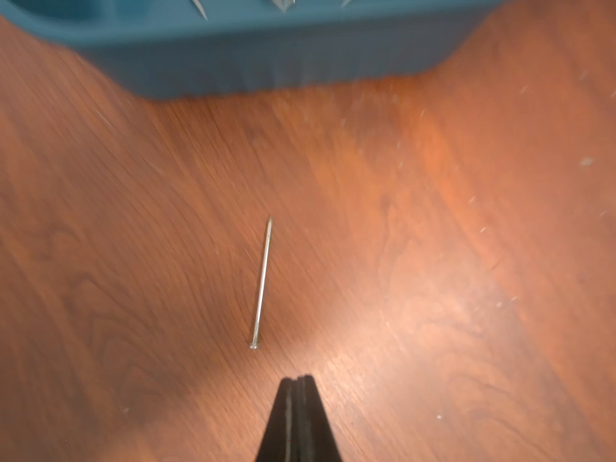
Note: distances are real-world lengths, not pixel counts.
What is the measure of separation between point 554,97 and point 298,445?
232 mm

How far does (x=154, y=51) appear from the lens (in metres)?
0.107

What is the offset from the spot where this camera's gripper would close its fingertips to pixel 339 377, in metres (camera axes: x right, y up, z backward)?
(0.023, -0.034, -0.066)

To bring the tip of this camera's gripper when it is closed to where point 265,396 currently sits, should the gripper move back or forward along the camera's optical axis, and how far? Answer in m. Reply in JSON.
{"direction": "forward", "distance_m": 0.064}

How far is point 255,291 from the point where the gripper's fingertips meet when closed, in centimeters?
7.5

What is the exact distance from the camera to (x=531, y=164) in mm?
170

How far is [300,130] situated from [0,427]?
0.835 ft

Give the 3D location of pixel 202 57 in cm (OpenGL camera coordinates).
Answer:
(-4.8, 7.3, -11.6)

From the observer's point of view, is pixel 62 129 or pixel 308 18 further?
pixel 62 129

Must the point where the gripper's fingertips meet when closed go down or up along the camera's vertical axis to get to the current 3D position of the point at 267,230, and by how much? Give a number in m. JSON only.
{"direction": "up", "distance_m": 0.052}

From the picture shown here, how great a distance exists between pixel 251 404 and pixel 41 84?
0.234 m

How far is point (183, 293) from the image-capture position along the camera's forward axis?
15.9 centimetres

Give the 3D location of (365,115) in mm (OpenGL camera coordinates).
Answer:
(36, 69, -167)

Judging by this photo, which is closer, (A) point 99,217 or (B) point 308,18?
(B) point 308,18

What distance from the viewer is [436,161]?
0.168 m

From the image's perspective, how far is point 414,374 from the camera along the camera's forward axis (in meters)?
0.163

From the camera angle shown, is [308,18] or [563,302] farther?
[563,302]

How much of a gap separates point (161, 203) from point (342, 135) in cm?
12.2

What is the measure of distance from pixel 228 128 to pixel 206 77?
0.033 meters

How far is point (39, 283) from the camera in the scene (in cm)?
15.6

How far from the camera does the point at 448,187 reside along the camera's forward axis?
0.168 meters

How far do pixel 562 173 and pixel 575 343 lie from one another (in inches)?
3.97

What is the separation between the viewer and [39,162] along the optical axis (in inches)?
6.29

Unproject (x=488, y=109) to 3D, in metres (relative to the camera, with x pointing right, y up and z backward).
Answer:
(0.115, 0.072, -0.170)

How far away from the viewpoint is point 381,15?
104 millimetres
